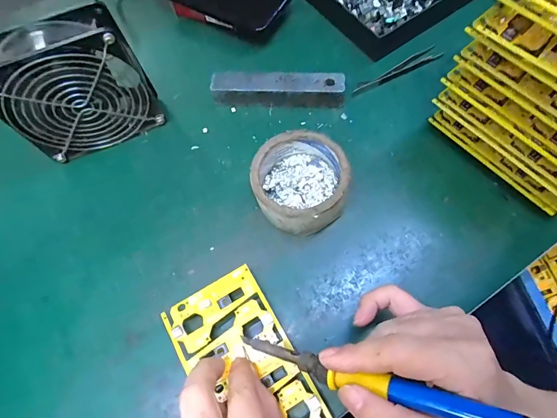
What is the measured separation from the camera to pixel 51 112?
1.088 ft

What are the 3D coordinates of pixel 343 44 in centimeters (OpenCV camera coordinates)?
(7.7, -19.4, 42.5)

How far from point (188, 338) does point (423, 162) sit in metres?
0.270

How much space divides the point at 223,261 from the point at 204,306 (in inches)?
1.85

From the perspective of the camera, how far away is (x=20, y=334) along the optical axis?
13.11 inches

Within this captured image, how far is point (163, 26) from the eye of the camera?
465 mm

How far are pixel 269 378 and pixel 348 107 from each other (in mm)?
276

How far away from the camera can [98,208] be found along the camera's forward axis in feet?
1.223

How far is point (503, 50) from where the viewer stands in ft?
0.780

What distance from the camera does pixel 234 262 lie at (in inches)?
13.05

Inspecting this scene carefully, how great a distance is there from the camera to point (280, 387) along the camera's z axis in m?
0.274

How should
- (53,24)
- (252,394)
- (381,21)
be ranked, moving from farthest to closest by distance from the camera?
(381,21) → (53,24) → (252,394)

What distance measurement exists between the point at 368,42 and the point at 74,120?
1.009 ft

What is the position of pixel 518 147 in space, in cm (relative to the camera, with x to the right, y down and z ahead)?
(20.1, -5.1, 29.1)

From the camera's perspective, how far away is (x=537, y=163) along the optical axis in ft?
0.942

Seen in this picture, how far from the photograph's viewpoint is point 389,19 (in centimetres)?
40.0

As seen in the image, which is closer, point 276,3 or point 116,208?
point 116,208

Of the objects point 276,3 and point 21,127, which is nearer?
point 21,127

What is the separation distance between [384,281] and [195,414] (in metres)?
0.183

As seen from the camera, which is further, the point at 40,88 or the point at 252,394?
the point at 40,88

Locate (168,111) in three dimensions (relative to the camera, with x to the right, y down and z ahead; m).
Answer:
(-0.119, -0.106, 0.405)

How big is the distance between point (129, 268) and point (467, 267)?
307 millimetres

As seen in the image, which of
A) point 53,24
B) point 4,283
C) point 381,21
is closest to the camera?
point 53,24
